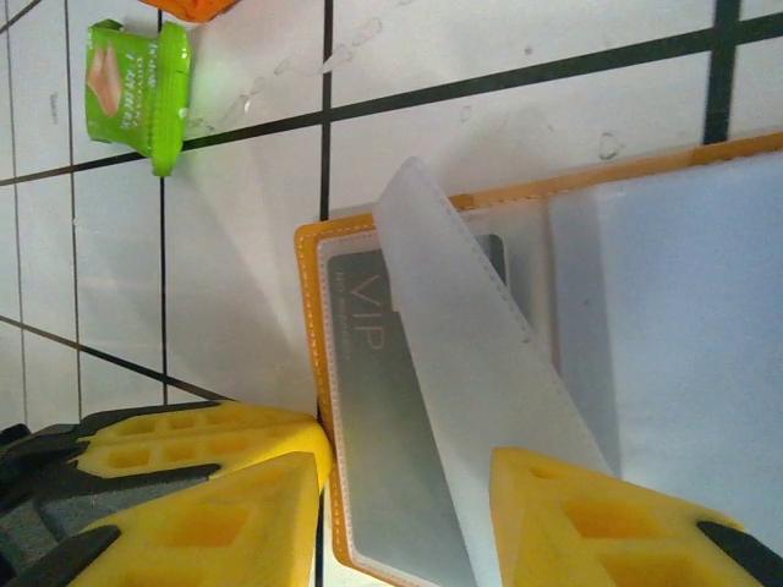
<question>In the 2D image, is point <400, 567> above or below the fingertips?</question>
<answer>In the 2D image, point <400, 567> is below the fingertips.</answer>
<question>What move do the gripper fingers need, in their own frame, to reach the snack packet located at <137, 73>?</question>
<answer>From the current fingertip position, the snack packet located at <137, 73> is reached by moving 10.0 centimeters to the left, 6.8 centimeters up and 13.4 centimeters forward.</answer>
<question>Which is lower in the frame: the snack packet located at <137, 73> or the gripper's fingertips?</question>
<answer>The gripper's fingertips are lower in the frame.</answer>
